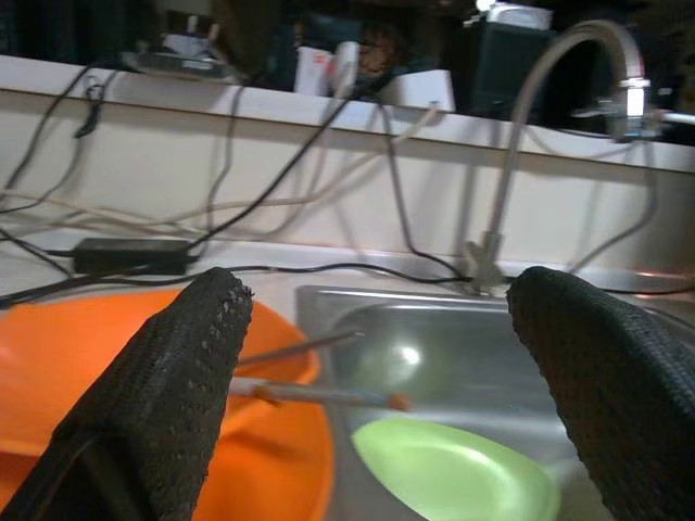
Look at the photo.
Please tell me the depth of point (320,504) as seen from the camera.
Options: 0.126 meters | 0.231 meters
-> 0.231 meters
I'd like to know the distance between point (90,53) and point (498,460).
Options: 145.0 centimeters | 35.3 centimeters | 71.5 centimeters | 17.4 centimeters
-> 71.5 centimeters
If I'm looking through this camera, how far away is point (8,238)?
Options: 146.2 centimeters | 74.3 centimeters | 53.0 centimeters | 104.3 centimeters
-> 53.0 centimeters
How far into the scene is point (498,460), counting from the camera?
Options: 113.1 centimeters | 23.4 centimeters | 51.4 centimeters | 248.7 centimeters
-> 51.4 centimeters
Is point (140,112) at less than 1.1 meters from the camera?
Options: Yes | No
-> Yes
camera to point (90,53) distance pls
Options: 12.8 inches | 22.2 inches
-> 22.2 inches
